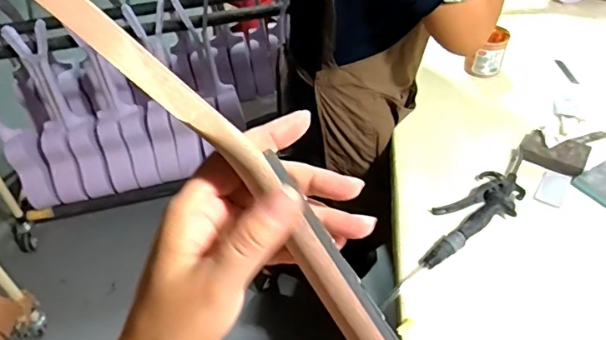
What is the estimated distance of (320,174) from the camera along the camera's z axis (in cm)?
24.8

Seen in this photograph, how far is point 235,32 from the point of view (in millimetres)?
1856

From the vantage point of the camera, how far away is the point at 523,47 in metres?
1.147

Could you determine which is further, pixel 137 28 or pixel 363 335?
pixel 137 28

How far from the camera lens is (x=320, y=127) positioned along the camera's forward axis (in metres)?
1.026

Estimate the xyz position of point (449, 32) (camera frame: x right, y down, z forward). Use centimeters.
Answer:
(22.3, -21.0, 76.0)

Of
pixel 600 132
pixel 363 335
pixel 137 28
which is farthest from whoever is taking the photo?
pixel 137 28

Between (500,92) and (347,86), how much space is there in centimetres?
35.3

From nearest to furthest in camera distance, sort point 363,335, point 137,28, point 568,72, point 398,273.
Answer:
point 363,335 < point 398,273 < point 568,72 < point 137,28

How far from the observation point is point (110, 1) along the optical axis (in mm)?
1588

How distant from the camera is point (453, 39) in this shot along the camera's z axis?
76.8cm

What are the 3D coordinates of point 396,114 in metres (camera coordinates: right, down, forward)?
(0.178, -0.105, 0.948)

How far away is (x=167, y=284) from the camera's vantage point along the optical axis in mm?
220

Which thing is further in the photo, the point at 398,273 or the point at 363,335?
the point at 398,273

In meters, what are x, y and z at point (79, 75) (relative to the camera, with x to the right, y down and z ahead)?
(-0.791, -0.335, 1.771)

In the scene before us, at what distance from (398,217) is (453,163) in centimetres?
17.7

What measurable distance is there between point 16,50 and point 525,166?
4.534 ft

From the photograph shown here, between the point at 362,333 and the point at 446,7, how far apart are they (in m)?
0.626

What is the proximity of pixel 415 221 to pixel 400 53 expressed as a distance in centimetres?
29.8

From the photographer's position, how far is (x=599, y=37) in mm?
1191

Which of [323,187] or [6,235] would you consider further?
[6,235]

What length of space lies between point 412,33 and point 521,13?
59.7 centimetres

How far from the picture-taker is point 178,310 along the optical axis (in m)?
0.218
